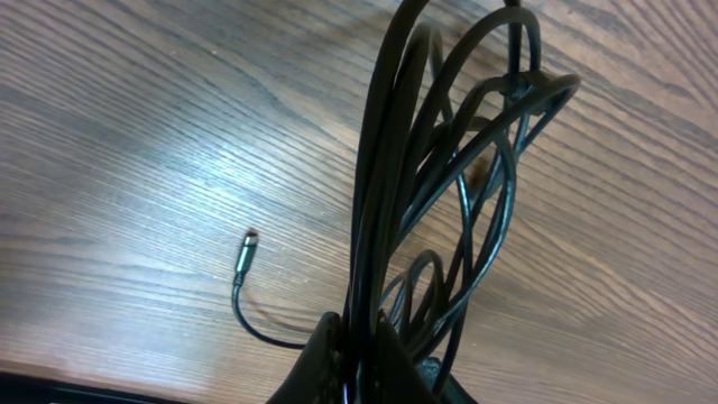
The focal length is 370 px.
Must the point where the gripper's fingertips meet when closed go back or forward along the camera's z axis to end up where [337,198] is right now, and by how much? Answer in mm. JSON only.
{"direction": "forward", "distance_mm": 148}

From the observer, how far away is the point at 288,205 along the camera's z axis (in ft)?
0.80

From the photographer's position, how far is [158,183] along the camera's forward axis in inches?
8.85

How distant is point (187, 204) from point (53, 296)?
14.9 cm

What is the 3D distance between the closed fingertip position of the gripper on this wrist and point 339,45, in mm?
145

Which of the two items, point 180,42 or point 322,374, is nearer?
point 322,374

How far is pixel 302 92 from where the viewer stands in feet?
0.65

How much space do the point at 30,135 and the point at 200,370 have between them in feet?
0.84

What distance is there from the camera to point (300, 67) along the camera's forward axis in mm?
190

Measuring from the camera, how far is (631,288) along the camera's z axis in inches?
13.15

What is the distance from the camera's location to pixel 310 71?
0.19m

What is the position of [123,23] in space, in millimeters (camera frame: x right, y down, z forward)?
(-112, -85, 171)

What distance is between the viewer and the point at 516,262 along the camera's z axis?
0.977 feet

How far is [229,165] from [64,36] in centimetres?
9.7

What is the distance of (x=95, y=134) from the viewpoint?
202 mm

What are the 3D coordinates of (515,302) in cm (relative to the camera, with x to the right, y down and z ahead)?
(14.2, 9.1, 33.1)

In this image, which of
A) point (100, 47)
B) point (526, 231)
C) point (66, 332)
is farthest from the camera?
point (66, 332)

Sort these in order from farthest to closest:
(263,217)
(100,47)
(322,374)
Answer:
(263,217) > (100,47) > (322,374)

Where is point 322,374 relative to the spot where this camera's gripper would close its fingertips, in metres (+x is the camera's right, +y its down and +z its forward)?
(-0.006, -0.004, -0.033)

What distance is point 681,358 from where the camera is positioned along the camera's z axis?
1.402ft

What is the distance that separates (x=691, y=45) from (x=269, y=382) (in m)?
0.43

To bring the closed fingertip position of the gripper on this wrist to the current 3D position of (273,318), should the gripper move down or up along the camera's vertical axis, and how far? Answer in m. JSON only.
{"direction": "down", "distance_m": 0.067}

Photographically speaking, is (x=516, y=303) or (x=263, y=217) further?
(x=516, y=303)

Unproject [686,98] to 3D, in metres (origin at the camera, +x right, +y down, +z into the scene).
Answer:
(0.198, -0.063, 0.219)

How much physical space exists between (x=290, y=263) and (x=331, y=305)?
0.06 meters

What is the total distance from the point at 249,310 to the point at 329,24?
233 mm
